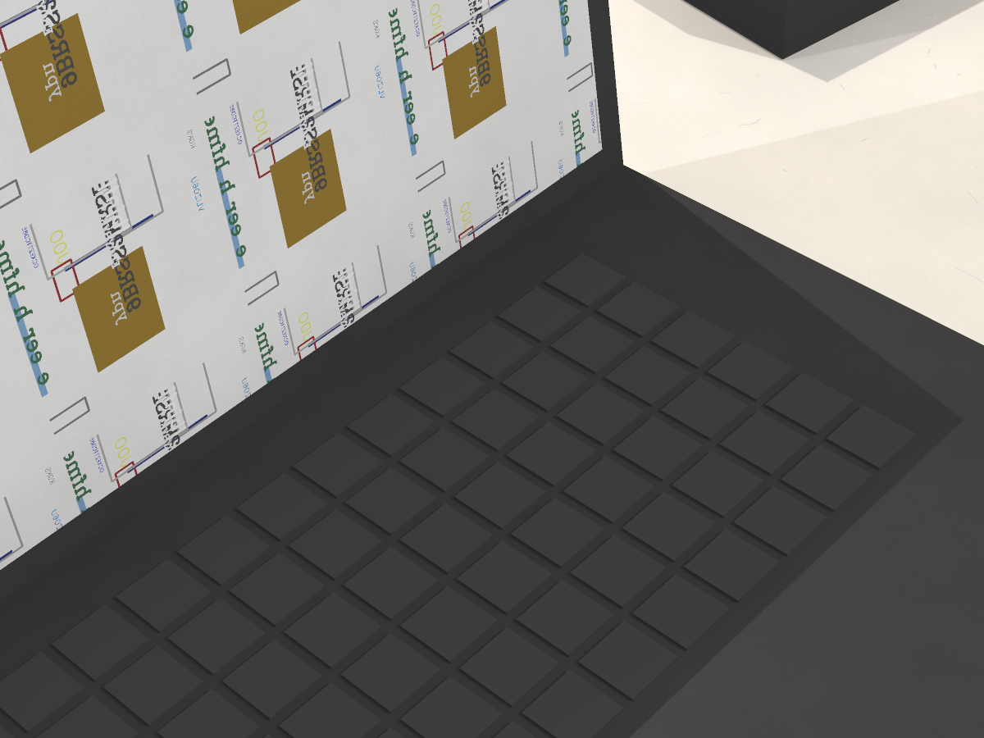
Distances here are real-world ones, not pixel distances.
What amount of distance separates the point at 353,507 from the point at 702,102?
0.21 m

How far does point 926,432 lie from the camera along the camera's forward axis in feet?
1.62

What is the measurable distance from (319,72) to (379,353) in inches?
3.27

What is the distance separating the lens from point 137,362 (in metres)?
0.47

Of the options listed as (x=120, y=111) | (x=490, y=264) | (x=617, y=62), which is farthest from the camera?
(x=617, y=62)

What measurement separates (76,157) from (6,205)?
0.02m

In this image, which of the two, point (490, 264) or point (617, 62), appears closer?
point (490, 264)

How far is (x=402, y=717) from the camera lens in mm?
433

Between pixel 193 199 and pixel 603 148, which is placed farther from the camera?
pixel 603 148

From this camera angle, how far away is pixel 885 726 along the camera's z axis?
0.43 metres

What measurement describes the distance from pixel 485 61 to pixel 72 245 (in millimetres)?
135

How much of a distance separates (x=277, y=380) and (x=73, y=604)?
82 millimetres

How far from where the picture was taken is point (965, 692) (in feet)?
1.42

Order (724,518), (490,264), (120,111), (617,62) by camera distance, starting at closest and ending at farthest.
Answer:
1. (120,111)
2. (724,518)
3. (490,264)
4. (617,62)

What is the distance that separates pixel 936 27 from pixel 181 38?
11.99 inches

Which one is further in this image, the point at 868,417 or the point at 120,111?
the point at 868,417

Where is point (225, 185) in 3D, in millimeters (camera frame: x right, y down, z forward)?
(-64, -44, 468)

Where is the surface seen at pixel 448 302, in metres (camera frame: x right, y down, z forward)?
(-0.012, -0.018, 0.538)

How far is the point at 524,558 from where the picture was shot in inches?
18.36

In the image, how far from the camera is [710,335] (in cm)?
52.3

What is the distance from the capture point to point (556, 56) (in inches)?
21.37

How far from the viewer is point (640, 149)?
23.91 inches

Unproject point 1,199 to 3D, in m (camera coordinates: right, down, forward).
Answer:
(-0.106, -0.036, 0.422)
